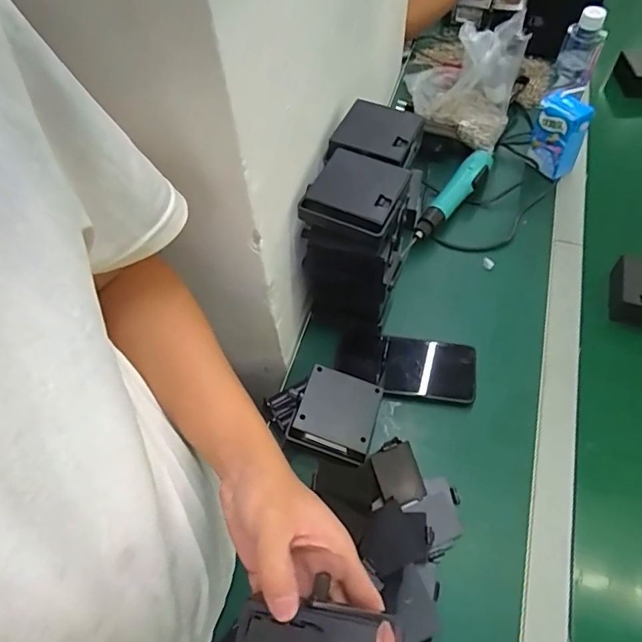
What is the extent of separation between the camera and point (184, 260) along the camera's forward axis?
1.757 ft

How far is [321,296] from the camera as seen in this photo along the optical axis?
0.62m

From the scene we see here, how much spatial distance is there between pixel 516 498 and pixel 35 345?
1.618 ft

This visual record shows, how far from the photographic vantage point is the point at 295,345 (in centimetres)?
63.5

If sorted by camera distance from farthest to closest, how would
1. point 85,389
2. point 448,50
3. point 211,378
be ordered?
point 448,50 → point 211,378 → point 85,389

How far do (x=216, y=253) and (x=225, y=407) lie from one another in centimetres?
18.5

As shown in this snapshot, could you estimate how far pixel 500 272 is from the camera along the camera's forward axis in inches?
27.63

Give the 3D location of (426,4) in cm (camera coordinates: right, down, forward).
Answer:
(23.3, -70.0, 110.7)

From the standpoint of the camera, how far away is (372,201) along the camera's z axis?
19.57 inches

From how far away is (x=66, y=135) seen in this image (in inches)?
10.15

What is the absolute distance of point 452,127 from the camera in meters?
0.80

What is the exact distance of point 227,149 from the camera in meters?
0.35

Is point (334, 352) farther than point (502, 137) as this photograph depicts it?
No

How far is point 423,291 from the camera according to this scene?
0.70 m

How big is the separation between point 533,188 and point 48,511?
2.618 feet

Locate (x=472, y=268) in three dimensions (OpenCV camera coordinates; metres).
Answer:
(0.215, -0.075, 0.712)

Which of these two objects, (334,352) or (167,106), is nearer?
(167,106)

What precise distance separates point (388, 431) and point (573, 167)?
539 mm

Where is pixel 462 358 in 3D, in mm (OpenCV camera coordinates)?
(174, 46, 615)

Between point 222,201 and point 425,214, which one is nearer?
point 222,201

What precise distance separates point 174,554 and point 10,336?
0.622 ft

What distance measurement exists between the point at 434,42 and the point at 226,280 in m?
0.80

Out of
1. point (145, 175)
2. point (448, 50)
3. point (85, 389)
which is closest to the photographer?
point (85, 389)
